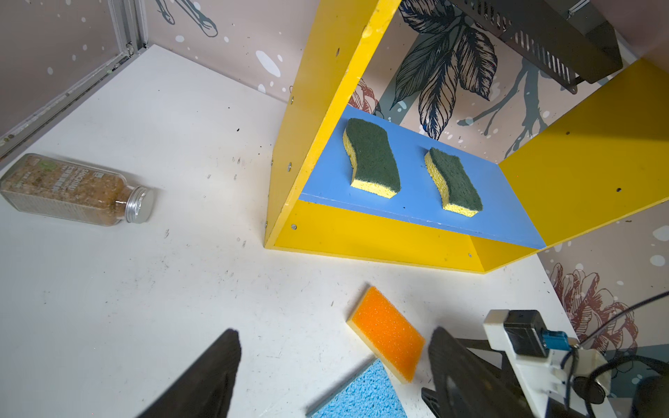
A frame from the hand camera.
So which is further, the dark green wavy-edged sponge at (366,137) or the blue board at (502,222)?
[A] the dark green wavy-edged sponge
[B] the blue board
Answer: B
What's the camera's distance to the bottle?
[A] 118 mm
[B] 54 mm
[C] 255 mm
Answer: C
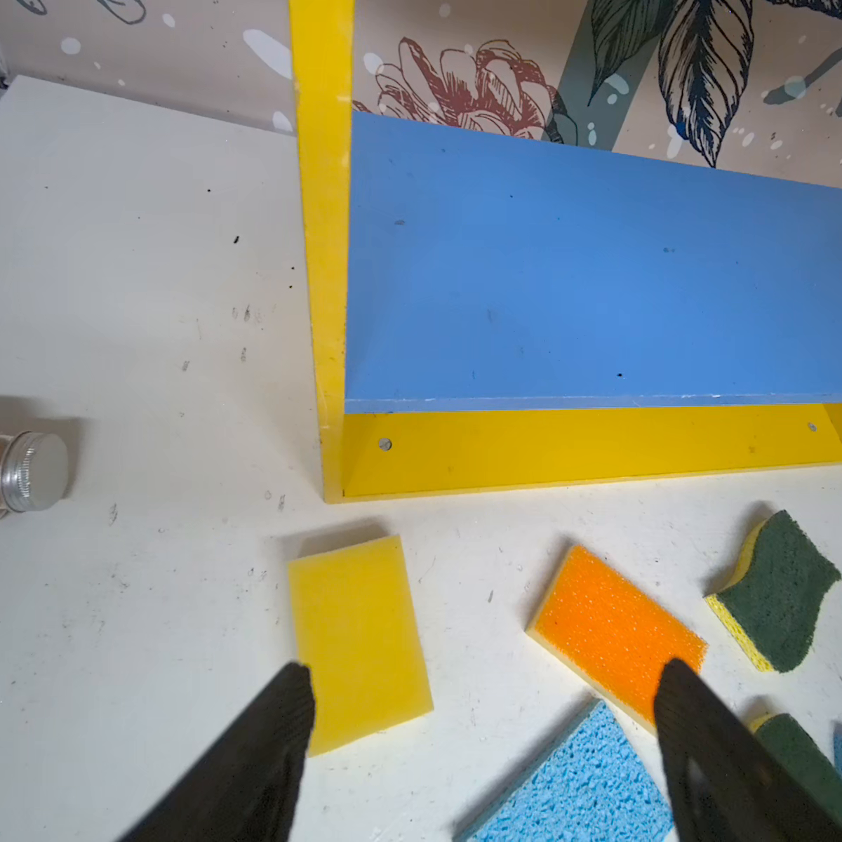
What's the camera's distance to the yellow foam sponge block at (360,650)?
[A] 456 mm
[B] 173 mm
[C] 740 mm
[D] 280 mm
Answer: D
